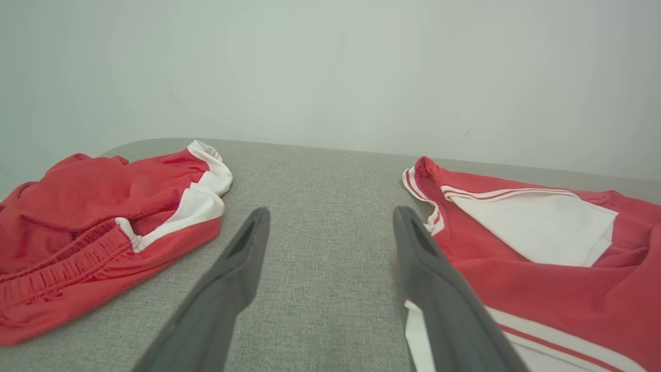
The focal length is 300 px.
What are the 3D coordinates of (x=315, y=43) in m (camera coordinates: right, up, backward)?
(-0.027, 0.264, -0.579)

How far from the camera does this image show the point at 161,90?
605mm

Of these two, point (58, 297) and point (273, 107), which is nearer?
point (58, 297)

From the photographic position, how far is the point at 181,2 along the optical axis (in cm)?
54.4

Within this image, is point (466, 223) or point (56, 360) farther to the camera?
point (466, 223)

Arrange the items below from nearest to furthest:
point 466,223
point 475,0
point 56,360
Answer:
point 56,360 < point 466,223 < point 475,0

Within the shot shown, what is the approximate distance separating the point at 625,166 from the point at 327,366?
2.784 feet

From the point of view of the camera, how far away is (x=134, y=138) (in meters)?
0.647

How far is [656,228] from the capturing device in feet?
0.860

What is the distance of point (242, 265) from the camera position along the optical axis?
8.2cm

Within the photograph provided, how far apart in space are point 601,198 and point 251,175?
419 millimetres

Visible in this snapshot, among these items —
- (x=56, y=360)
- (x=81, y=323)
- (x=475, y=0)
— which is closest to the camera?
(x=56, y=360)

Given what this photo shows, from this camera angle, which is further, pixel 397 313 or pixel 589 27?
pixel 589 27

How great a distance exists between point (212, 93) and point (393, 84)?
0.359 metres

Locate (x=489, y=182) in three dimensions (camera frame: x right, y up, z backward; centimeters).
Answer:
(18.3, 0.4, -34.4)

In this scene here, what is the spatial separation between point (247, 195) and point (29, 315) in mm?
192

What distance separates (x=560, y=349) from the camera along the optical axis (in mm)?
181

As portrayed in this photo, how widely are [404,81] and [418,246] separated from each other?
0.582 metres

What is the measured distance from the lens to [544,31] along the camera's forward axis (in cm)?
56.3

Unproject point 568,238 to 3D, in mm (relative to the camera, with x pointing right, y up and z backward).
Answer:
(220, -48, -271)

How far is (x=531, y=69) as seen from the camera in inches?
23.28

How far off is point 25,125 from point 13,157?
0.100 metres

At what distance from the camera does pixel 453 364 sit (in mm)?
61
